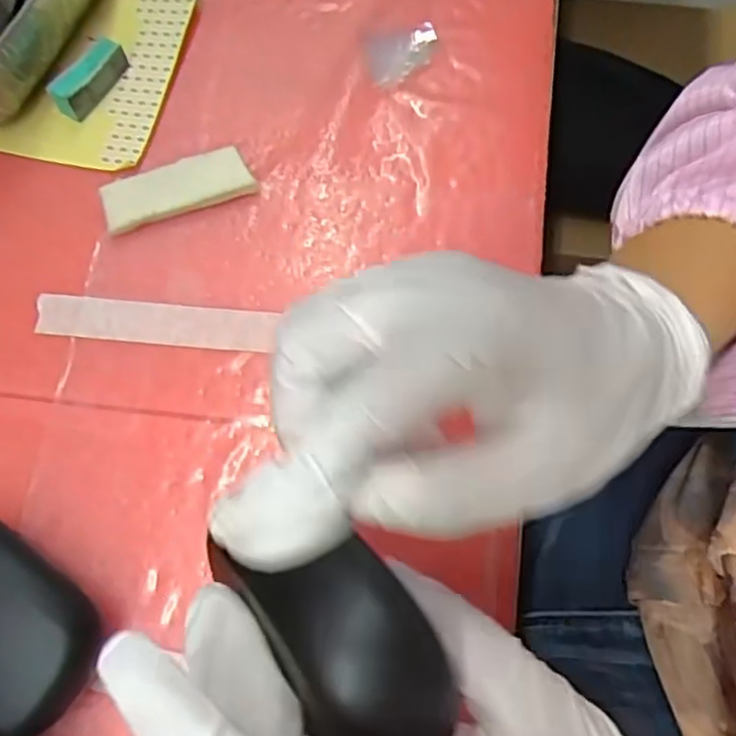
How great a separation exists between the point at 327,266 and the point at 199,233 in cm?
6.3

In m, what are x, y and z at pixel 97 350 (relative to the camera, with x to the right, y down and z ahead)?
(-0.120, -0.008, 0.305)

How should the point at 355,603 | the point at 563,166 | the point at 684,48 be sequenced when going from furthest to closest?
the point at 684,48 → the point at 563,166 → the point at 355,603

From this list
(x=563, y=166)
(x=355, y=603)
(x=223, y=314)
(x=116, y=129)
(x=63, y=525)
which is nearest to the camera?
(x=355, y=603)

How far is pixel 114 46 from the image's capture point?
0.337 m

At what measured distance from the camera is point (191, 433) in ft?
0.955

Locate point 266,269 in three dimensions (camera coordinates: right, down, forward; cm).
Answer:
(-4.6, -4.5, 31.7)

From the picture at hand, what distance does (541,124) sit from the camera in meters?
0.350

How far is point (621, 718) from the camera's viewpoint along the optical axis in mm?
300

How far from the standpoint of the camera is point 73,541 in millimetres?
279

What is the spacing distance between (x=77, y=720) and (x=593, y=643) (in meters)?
0.217

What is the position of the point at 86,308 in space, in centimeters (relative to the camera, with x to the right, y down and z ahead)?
(-12.7, -2.7, 31.1)

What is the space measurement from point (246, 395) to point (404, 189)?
0.124 meters

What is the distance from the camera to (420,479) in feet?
0.559

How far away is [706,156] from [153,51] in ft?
0.873

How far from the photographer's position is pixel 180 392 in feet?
0.978

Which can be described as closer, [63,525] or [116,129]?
[63,525]

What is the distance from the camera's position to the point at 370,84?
0.347 metres

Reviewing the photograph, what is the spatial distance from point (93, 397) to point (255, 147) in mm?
142

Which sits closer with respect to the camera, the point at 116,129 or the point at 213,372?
the point at 213,372

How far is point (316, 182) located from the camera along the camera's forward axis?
331 mm

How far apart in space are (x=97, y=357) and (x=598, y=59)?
0.420m

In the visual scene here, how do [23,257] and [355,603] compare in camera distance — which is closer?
[355,603]
